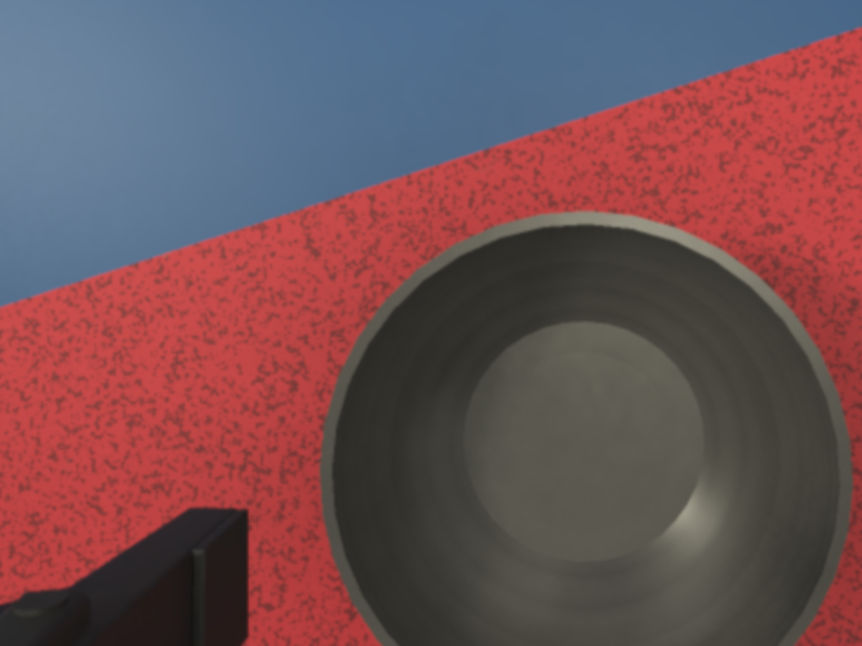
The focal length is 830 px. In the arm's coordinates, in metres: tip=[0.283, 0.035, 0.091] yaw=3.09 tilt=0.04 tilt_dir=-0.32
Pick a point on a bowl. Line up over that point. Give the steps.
Bowl: pixel (585, 460)
Where the gripper would land: (603, 406)
Offset right in the image ≈ -0.005 m
Offset up in the image ≈ -0.015 m
Image right, in the arm's axes = (cos(yaw), sin(yaw)) = (cos(3.09), sin(3.09)) = (-0.999, 0.052)
Image up, in the arm's axes = (-sin(yaw), cos(yaw)) = (-0.052, -0.999)
Move = offset right * image right + offset up * image up = -0.005 * (-0.999, 0.052) + (-0.015) * (-0.052, -0.999) = (0.006, 0.015) m
New position = tip + move = (0.283, 0.035) + (0.006, 0.015) = (0.289, 0.050) m
Length of the move = sqrt(0.006^2 + 0.015^2) = 0.016 m
Lined up to begin with (within 0.02 m)? 0.016 < 0.02, so yes
